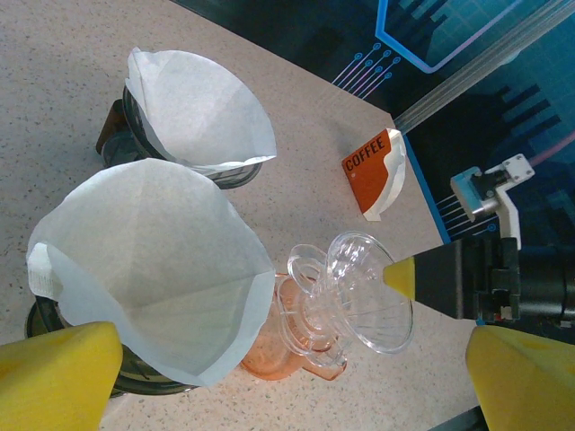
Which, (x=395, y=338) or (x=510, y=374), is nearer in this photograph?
(x=510, y=374)

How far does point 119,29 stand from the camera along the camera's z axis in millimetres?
476

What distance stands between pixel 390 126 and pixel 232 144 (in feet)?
2.44

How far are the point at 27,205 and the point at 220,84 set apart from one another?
0.21 metres

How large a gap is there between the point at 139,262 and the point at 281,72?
23.27 inches

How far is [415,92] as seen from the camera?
90.5 centimetres

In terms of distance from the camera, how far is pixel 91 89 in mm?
404

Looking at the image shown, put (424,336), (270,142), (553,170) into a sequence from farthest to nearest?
1. (553,170)
2. (424,336)
3. (270,142)

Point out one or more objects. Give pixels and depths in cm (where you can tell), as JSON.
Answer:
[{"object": "dark dripper", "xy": [40, 328]}, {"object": "orange COFFEE pack", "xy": [373, 171], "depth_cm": 62.1}]

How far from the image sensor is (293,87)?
0.70m

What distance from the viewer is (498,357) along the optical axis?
0.262 ft

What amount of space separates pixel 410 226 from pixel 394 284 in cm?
47.9

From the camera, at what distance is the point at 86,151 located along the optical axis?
0.37 m

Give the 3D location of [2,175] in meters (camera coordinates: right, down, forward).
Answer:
(-0.253, -0.035, 0.307)

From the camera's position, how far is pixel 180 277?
0.21 m

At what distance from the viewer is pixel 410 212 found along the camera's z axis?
30.17 inches

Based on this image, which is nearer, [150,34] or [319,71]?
[150,34]

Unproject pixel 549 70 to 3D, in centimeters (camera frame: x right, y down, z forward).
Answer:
(55.7, -30.8, 73.6)
